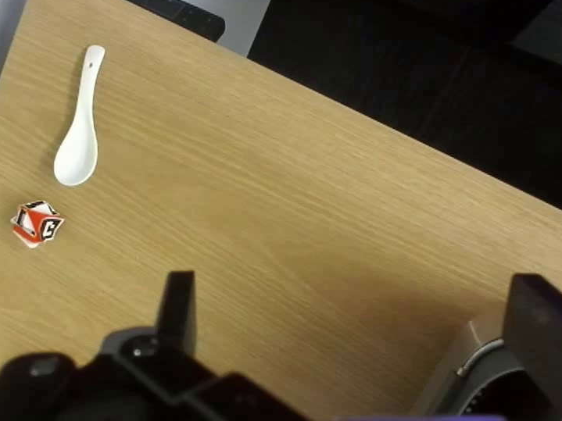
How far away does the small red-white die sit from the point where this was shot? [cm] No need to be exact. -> Somewhere near 58 centimeters.
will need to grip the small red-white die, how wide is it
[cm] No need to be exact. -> About 4 centimeters.
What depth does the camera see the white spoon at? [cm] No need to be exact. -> Maybe 57 centimeters.
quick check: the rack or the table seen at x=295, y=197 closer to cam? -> It looks like the rack is nearer.
